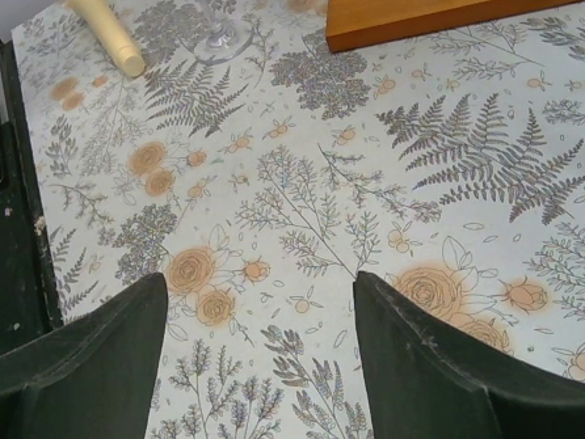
[request] Range to the spot at (x=377, y=156), in cm?
[reply] Roughly 39.1 centimeters.
[request] Of the spot at (x=16, y=41) and the spot at (x=171, y=359), is the latter farther from the camera?
[reply] No.
[request] Is the spot at (x=407, y=136) more distant from the camera than 100 centimeters?
[reply] No.
[request] If you measured from the camera, how much farther would the spot at (x=499, y=59) be than the spot at (x=450, y=337), in cm?
[reply] Roughly 31.2 centimeters.
[request] Could you check if the spot at (x=198, y=135) is closer to the camera than 81 centimeters?
[reply] Yes.
[request] What distance separates the spot at (x=450, y=337) from the spot at (x=198, y=135), in cm?
[reply] Roughly 40.6 centimeters.
